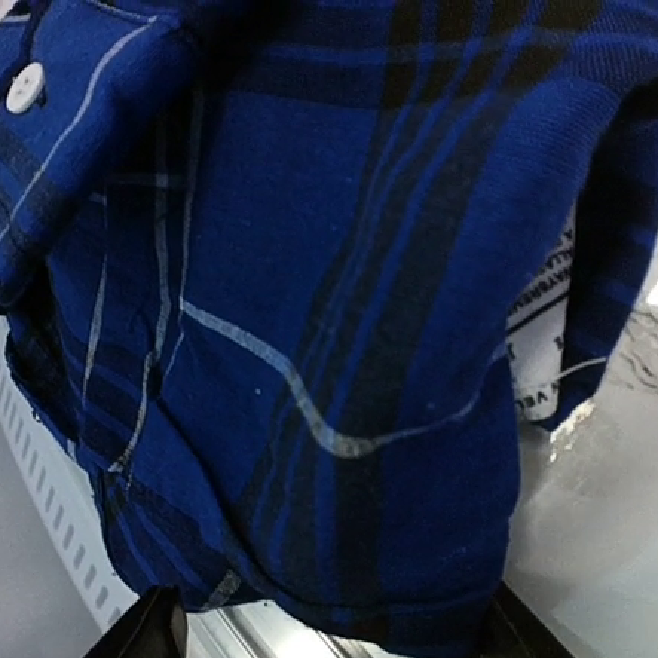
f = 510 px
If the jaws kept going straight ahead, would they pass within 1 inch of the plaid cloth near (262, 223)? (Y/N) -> N
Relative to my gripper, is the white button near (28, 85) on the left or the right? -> left
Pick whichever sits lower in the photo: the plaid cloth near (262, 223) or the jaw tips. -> the jaw tips
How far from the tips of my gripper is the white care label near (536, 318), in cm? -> around 6.9 centimetres
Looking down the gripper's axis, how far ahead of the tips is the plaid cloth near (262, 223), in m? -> around 0.025 metres
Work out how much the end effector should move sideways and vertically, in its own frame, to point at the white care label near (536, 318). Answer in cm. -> 3.6 centimetres right, then 5.8 centimetres up
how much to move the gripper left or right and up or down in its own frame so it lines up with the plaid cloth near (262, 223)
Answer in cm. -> 0.9 centimetres left, then 7.0 centimetres up
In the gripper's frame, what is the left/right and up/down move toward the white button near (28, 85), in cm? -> 6.2 centimetres left, then 10.0 centimetres up
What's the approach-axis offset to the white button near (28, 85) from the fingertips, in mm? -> around 44 millimetres
